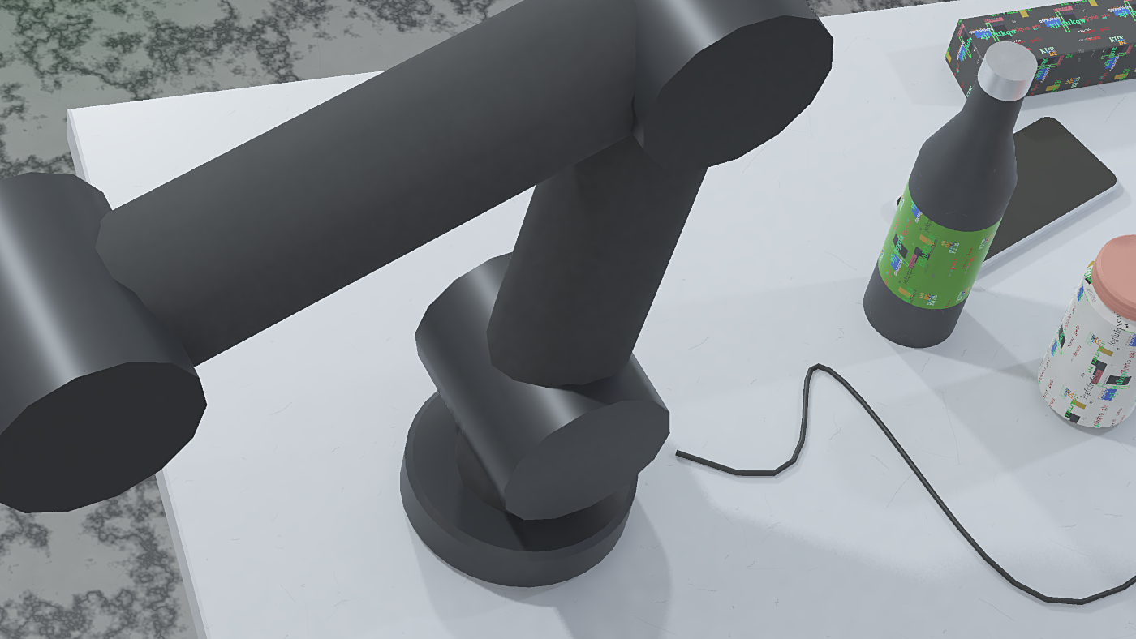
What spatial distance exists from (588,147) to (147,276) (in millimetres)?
219

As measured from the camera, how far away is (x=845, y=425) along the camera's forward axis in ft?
5.668

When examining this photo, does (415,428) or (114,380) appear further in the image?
(415,428)

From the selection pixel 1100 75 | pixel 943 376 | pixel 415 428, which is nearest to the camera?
pixel 415 428

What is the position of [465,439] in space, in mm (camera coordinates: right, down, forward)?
(-57, 67, 1597)

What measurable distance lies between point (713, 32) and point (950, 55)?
25.82 inches

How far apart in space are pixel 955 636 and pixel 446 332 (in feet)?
1.148

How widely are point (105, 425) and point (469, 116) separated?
21.4 cm

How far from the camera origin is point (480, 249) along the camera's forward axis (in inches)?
69.55

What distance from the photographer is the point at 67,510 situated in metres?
1.269

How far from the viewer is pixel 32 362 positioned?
47.26 inches

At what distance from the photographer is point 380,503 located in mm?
1641

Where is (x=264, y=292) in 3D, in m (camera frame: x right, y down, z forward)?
(-0.134, -0.012, 1.261)

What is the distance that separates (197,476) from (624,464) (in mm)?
250

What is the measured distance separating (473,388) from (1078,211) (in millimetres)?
507

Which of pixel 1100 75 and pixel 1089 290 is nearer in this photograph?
pixel 1089 290

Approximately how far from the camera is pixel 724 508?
1676 mm

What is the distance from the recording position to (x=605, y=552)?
1632 mm

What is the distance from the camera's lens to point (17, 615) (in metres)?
2.633

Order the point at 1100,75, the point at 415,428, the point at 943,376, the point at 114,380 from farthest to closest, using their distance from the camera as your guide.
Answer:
the point at 1100,75, the point at 943,376, the point at 415,428, the point at 114,380

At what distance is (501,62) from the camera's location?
4.258 feet

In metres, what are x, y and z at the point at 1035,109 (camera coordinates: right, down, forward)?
(0.313, -0.140, 1.914)

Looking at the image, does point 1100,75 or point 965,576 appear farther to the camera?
point 1100,75
